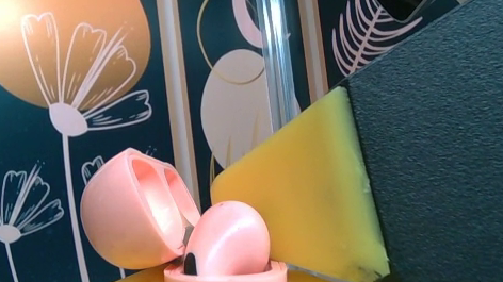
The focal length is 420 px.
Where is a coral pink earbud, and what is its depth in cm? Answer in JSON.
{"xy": [228, 245], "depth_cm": 7.1}
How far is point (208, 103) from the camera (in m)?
0.747
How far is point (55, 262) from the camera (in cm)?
53.8
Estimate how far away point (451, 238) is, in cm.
6.8
